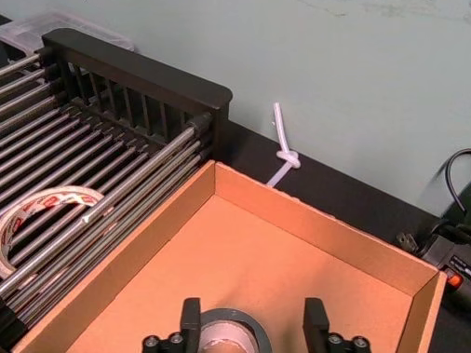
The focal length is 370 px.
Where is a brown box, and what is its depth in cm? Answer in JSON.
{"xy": [231, 242], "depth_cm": 30.5}
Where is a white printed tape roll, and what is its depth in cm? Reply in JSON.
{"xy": [47, 198], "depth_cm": 30.0}
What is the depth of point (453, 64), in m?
0.265
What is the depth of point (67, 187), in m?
0.304
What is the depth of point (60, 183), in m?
0.335
